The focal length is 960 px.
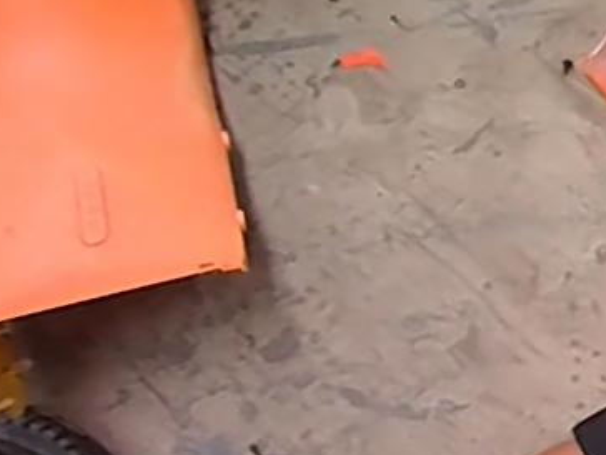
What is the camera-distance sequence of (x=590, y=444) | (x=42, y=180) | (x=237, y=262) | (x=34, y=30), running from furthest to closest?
(x=34, y=30), (x=42, y=180), (x=237, y=262), (x=590, y=444)

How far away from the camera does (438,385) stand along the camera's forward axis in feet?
3.128

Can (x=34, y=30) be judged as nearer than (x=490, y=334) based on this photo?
No

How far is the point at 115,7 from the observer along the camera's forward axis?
3.645 feet

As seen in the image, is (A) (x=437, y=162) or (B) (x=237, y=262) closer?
(B) (x=237, y=262)

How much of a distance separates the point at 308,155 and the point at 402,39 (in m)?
0.191

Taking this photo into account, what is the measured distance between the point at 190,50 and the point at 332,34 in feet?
0.540

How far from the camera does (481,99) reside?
3.580ft

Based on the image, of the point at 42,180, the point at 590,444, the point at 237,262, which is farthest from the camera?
the point at 42,180

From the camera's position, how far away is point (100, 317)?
101.3cm

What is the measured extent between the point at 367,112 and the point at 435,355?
28.7 centimetres

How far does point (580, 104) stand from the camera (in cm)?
107.7

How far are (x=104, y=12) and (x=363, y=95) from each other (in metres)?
0.308

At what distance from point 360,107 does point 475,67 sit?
148mm

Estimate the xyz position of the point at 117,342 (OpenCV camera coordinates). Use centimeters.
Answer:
(-18.3, 11.4, 99.5)

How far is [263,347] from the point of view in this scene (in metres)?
0.980

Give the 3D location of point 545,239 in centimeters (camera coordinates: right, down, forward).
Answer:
(26.0, 1.3, 101.7)

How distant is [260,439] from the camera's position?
94.4cm

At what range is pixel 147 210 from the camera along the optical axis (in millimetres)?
949

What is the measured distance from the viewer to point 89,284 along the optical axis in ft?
2.931

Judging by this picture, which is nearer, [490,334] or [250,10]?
[490,334]

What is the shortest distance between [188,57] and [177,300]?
0.284m

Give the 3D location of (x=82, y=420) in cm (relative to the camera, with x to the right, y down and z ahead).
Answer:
(-20.9, 18.4, 96.4)
